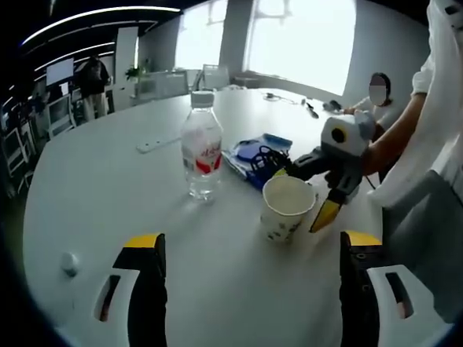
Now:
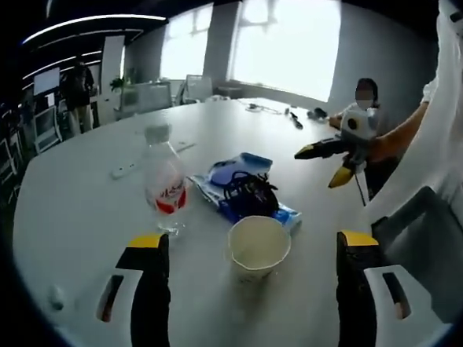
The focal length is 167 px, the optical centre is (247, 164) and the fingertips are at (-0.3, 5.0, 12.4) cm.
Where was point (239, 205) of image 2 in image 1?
[265, 174]
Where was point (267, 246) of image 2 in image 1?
[296, 198]
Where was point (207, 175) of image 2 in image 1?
[233, 150]
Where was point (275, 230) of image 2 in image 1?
[302, 187]
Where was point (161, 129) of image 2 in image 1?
[206, 96]
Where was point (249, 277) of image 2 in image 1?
[279, 229]
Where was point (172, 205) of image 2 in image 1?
[209, 165]
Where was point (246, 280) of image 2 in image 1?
[275, 234]
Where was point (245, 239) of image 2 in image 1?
[278, 191]
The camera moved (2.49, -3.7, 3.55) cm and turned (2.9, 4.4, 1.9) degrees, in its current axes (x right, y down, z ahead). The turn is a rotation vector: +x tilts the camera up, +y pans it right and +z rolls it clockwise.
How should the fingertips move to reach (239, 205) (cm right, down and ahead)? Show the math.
In image 1: (265, 174)
Lens distortion: small
With the camera's turn undone = (265, 174) rotated by (-2.9, -4.4, -1.9) degrees = (253, 182)
Shift in y = 182 - 205 = -23 px
Pixels from centre = 182 - 164 = 18 px
Depth = (focal length × move down - pixels from centre × move ahead) / shift = (167 × (-3.7) - 18 × 3.55) / (-23) = (-617.9 - 63.9) / (-23) = -681.8 / (-23) = 29.6 cm
Right of the camera = (x - centre x) × depth / focal length = (239 - 247) × 29.6 / 167 = -1.4 cm
Down from the camera = (y - centre y) × depth / focal length = (205 - 164) × 29.6 / 167 = 7.3 cm
From the fingertips = (right, down, depth) - fingertips = (-1.4, 7.3, 29.6) - (-0.3, 5.0, 12.4) = (-1.1, 2.3, 17.2) cm
Would closing now pinch that exact spot? no
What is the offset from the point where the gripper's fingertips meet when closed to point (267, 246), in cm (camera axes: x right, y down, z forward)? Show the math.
In image 1: (296, 198)
Lens distortion: too large to triangulate
Estimated depth ≈ 19.8 cm
Right of the camera ≈ 2.6 cm
Down from the camera ≈ 10.6 cm
From the fingertips = (right, down, depth) - fingertips = (2.6, 10.6, 19.8) - (-0.3, 5.0, 12.4) = (2.9, 5.6, 7.4) cm
Would closing now pinch that exact spot? no
